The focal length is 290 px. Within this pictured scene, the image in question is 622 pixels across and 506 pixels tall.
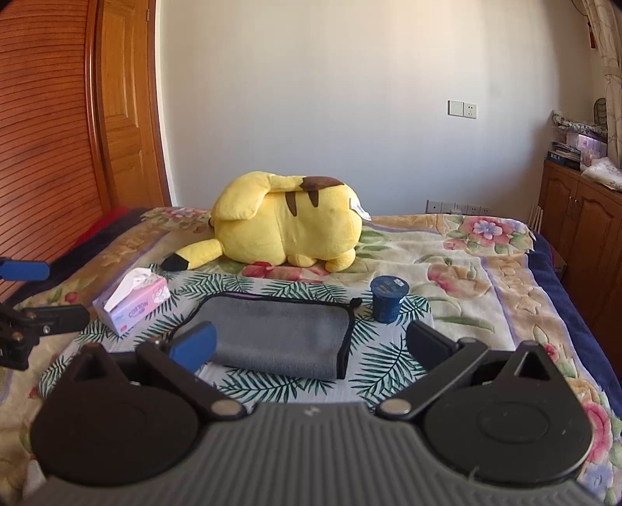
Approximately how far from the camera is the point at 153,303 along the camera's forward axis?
521 mm

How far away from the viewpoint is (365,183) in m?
1.62

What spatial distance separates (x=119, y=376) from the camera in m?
0.06

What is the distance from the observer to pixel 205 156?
174.6 cm

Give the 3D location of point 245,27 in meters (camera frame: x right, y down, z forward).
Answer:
(-0.396, -1.349, 1.277)

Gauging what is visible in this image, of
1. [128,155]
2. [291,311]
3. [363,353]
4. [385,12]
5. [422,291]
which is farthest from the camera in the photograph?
[128,155]

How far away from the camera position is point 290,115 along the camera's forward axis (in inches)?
59.77

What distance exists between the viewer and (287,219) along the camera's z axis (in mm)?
686

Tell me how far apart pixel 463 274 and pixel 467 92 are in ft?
3.91

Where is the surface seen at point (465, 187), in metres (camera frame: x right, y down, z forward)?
(0.889, -0.389, 1.472)

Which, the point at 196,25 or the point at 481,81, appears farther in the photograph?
the point at 196,25

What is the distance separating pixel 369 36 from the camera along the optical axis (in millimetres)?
1200

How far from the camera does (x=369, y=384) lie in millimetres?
378

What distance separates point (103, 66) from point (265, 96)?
1.03m

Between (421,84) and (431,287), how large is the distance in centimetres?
123.1

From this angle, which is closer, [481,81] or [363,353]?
[363,353]

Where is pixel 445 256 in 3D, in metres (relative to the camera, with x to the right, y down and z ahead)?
(0.360, 0.005, 0.720)

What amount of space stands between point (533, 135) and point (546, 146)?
11.5 centimetres

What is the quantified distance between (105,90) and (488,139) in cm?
219.9

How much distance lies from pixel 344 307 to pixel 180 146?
1.77 metres

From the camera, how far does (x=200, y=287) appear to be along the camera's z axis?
23.85 inches

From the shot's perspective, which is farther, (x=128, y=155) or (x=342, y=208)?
(x=128, y=155)

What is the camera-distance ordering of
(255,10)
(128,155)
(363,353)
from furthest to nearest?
(128,155) → (255,10) → (363,353)
